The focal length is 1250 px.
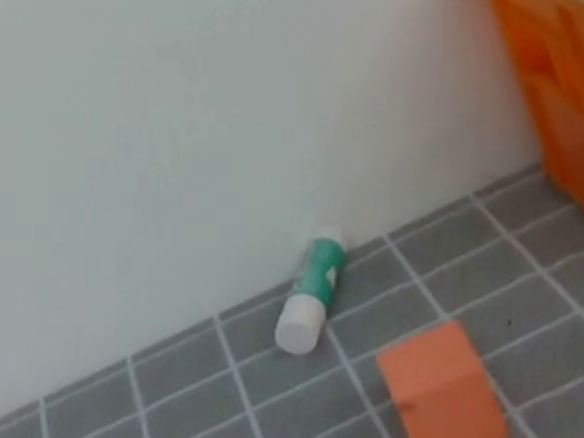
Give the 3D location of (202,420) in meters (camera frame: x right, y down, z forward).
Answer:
(-0.042, 0.095, 0.591)

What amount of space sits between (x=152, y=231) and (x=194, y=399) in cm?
9.4

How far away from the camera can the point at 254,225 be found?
2.162 feet

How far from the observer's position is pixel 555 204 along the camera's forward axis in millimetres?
630

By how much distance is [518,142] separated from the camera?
2.210 feet

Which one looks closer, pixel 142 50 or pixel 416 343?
pixel 416 343

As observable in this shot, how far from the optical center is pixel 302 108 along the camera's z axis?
637 millimetres

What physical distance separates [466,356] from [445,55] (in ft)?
0.671

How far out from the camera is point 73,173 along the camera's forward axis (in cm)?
62.3

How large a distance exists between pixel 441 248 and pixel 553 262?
2.62 inches

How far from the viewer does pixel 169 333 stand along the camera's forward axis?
2.211ft

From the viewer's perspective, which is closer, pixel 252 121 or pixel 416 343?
pixel 416 343

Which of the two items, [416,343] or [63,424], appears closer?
[416,343]

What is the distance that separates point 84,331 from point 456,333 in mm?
237

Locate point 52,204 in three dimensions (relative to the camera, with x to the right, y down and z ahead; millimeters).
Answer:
(-120, -7, 628)

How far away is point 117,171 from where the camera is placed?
628 millimetres

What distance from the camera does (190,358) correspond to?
0.641 m

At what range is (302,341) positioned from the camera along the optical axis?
60.1 centimetres

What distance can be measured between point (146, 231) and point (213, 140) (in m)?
0.060

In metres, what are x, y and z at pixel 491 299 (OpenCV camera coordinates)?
(0.091, 0.037, 0.581)
